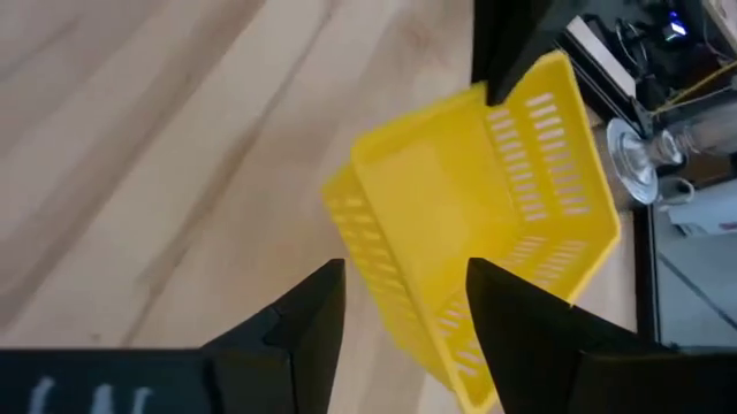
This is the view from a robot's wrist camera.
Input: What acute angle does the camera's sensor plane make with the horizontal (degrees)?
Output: Approx. 36°
